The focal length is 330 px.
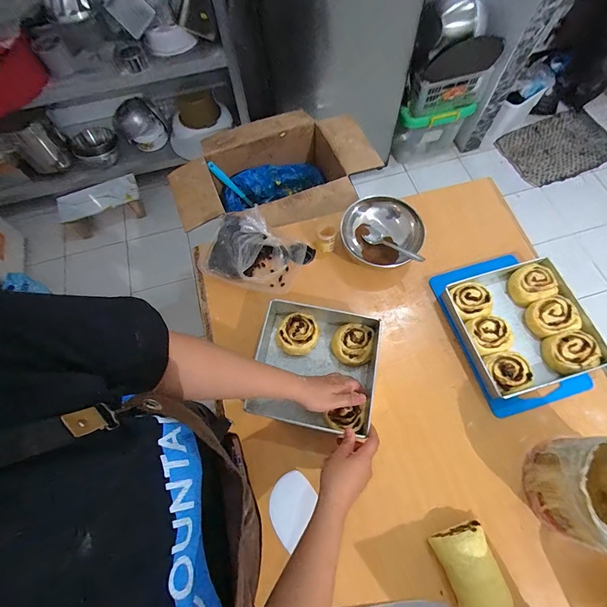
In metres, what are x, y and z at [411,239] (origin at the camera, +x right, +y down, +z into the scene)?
(0.217, -0.129, 0.665)

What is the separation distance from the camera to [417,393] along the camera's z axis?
2.015 feet

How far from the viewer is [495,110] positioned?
151.6 centimetres

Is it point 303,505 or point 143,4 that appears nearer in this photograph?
point 303,505

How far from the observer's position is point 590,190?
5.267ft

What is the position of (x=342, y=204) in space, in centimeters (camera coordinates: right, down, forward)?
(9.5, -24.2, 80.3)

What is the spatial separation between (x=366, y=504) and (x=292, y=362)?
0.27 meters

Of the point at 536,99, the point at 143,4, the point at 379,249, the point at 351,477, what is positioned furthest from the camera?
the point at 536,99

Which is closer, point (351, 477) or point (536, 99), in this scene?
point (351, 477)

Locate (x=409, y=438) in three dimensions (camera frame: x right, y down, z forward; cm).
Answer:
(19.0, 24.2, 59.2)

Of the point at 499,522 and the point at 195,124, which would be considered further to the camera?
the point at 195,124

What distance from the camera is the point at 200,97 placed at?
140.9cm

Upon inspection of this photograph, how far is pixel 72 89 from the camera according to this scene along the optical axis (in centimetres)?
127.7

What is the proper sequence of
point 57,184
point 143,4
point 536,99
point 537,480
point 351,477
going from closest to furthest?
point 351,477 → point 537,480 → point 143,4 → point 57,184 → point 536,99

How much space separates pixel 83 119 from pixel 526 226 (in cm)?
209.6

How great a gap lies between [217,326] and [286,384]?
0.811ft

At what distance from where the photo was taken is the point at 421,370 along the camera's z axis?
62.8cm

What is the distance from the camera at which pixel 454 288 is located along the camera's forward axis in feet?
2.14

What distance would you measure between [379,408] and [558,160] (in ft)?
5.93

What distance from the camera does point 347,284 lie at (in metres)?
0.70

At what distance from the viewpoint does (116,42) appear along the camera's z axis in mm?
1132

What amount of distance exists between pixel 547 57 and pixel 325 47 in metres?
1.23

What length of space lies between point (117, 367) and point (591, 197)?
6.899 ft
